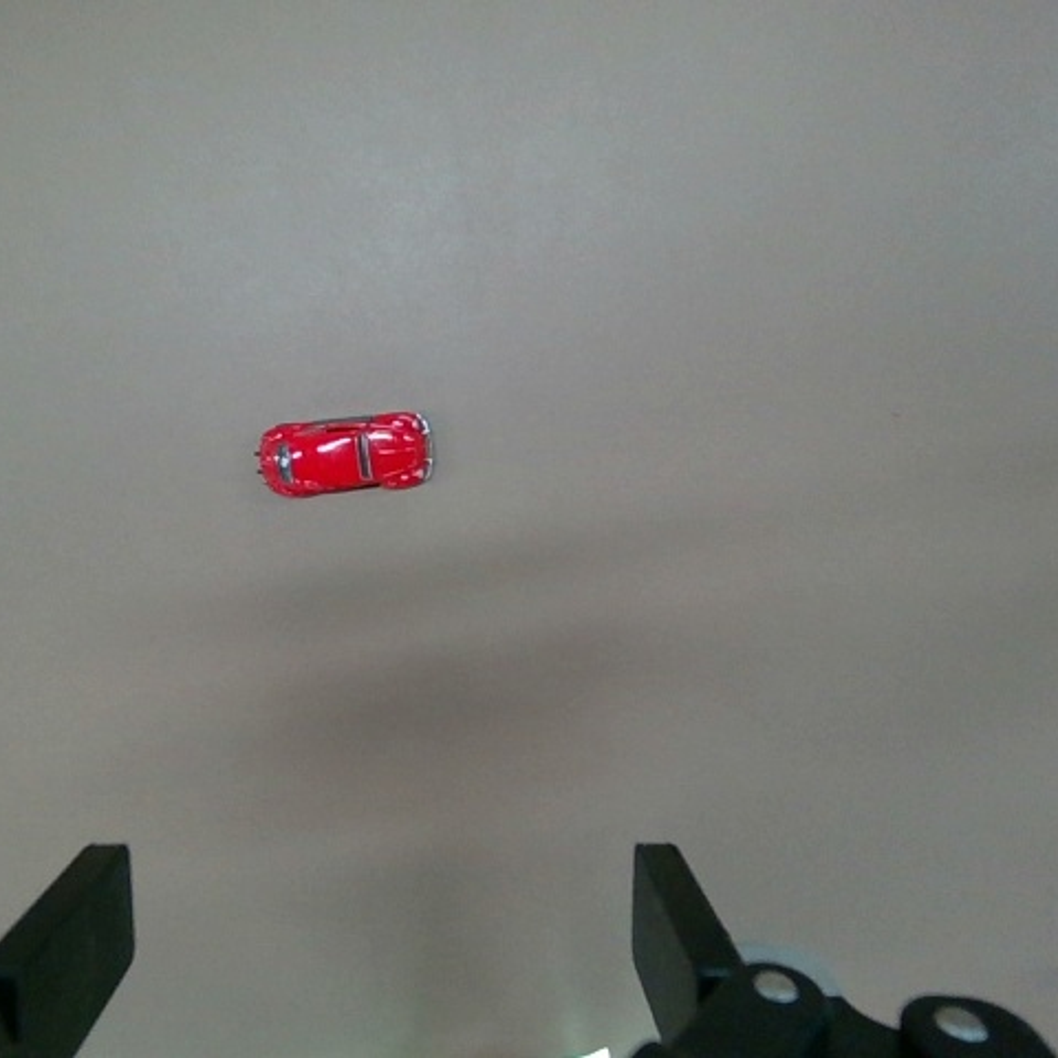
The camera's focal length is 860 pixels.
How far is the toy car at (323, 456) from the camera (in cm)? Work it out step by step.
True size ≈ 11.2 cm
Endpoints: (261, 462), (433, 447)
Size in the image = sqrt((433 - 261)^2 + (462 - 447)^2) = 173 px
Depth = focal length * true size / size in the image = 860 * 11.2 / 173 = 55.7 cm
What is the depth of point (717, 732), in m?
0.608
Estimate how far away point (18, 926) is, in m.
0.125
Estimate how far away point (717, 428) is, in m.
0.560
